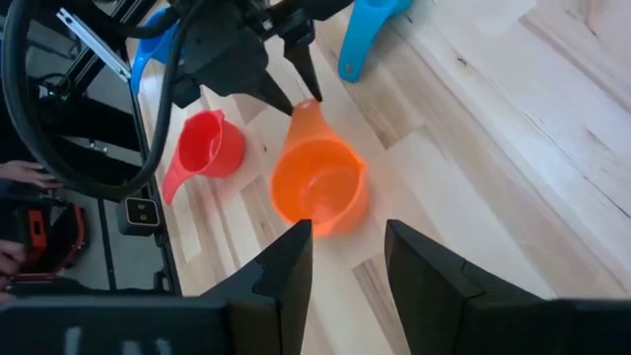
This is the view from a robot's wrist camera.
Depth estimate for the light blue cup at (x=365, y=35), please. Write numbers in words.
three hundred twenty-five millimetres
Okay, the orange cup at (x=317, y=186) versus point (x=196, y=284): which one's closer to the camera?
the orange cup at (x=317, y=186)
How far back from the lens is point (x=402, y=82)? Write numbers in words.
three hundred sixteen millimetres
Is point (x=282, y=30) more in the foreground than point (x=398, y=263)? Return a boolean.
false
